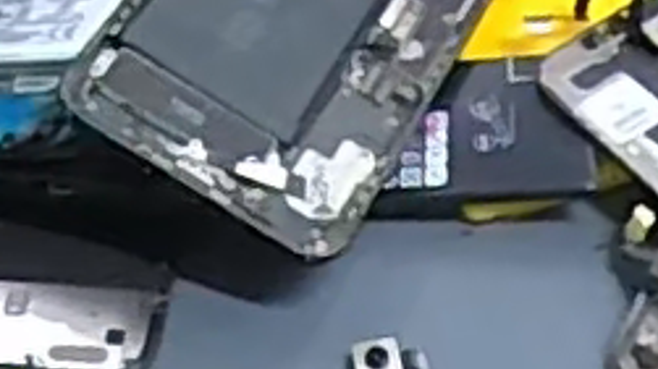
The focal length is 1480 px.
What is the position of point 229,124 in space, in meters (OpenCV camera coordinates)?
(-0.024, -0.014, 0.349)

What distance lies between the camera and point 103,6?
0.363m

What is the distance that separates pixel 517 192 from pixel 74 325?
0.112 meters

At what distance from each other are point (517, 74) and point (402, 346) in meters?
0.079

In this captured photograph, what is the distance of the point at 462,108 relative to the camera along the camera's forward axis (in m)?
0.373

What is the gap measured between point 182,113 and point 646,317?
0.385ft

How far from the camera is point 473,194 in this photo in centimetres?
36.3

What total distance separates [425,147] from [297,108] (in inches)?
1.37

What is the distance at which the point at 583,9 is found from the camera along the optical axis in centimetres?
38.7

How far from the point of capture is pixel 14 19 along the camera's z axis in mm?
377

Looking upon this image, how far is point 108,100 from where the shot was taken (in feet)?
1.123

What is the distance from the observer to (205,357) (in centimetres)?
34.8

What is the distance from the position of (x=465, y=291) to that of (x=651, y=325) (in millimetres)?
44

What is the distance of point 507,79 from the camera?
376mm

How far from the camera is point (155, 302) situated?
0.357 m

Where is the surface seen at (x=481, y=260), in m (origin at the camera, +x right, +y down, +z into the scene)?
(0.037, 0.018, 0.359)

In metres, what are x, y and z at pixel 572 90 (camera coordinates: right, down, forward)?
(0.061, -0.023, 0.368)

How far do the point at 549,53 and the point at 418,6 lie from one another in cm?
3.6
